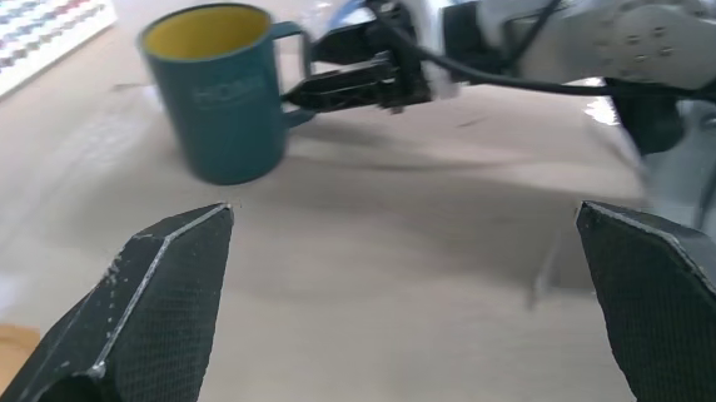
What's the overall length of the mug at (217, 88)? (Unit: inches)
~5 in.
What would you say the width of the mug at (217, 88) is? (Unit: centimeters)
~7 cm.
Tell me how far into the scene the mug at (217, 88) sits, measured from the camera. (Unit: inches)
~11 in.
